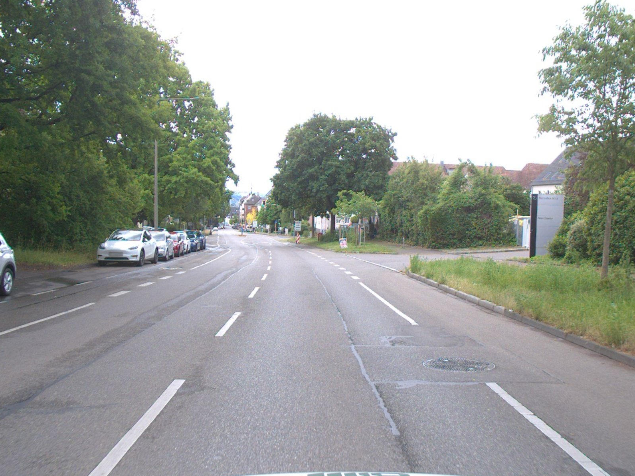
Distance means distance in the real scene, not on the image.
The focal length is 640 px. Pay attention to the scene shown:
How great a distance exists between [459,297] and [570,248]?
12574 millimetres

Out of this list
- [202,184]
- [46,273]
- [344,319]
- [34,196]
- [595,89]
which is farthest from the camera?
[202,184]

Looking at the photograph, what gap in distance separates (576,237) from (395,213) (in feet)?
110

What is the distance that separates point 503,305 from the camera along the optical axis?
1341 cm

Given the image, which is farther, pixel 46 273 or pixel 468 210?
pixel 468 210

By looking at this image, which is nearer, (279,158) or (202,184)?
(202,184)

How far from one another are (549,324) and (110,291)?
11.3 m

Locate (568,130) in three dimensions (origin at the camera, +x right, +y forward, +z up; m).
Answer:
(5.29, 13.51, 2.16)

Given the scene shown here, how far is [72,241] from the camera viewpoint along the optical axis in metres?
32.9

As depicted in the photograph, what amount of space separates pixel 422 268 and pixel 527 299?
11132 millimetres

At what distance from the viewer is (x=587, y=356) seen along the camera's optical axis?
8334mm

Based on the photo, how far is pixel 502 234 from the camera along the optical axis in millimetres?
47105

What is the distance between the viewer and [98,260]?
30545 millimetres

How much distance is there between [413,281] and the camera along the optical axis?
20930 mm

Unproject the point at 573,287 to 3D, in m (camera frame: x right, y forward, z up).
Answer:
(5.40, 13.55, -0.99)

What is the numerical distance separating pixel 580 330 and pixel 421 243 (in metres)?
43.7

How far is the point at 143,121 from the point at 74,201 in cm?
940

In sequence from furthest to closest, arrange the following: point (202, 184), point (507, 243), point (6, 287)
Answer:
1. point (202, 184)
2. point (507, 243)
3. point (6, 287)

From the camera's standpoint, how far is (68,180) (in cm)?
3212

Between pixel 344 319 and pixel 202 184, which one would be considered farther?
pixel 202 184

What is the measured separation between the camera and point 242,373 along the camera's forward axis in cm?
704

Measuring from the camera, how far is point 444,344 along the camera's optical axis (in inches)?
359

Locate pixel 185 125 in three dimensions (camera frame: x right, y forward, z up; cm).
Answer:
(-1201, 5891, 980)
